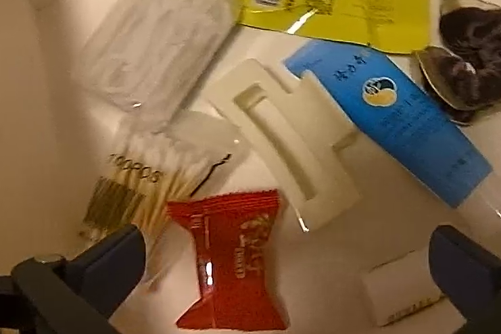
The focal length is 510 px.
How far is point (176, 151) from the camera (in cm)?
23.9
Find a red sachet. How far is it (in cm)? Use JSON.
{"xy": [232, 261], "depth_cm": 21.4}
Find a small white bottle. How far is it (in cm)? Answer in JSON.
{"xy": [401, 288], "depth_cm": 21.5}
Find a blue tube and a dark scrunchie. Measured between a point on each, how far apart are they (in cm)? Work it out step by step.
Blue tube: at (394, 126), depth ~ 24.6 cm
Dark scrunchie: at (475, 65), depth ~ 24.1 cm
Gap in the image plane ~ 5.2 cm
Depth gap = 24.6 - 24.1 = 0.5 cm
Total distance = sqrt(gap in the image plane**2 + depth gap**2) = sqrt(5.2**2 + 0.5**2) = 5.2 cm
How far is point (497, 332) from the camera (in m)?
0.068
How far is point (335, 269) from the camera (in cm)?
23.9
